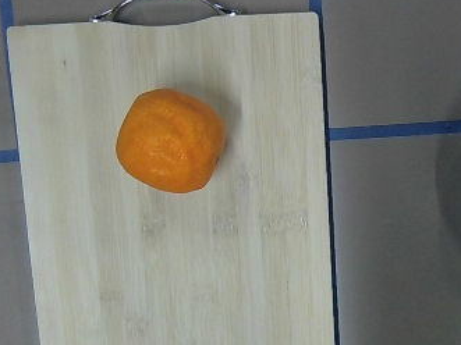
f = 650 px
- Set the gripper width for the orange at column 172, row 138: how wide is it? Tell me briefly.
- That'd be about 69 mm.
